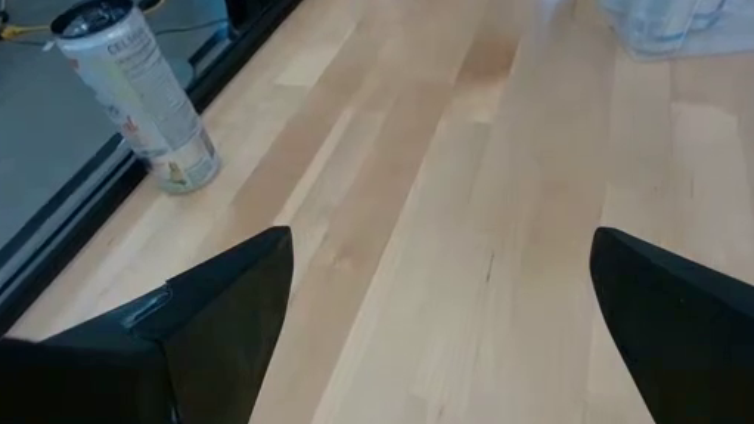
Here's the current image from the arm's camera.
true width of the can:
0.056m
depth reading for the can:
0.331m
